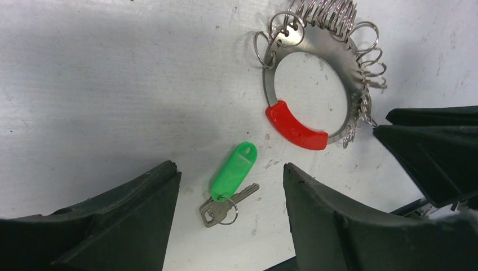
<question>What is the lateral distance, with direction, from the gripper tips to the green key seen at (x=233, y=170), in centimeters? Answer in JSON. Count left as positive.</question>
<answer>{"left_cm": -0.2}</answer>
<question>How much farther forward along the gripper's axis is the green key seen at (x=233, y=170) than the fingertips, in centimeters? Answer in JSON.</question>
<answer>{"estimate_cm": 1.2}</answer>
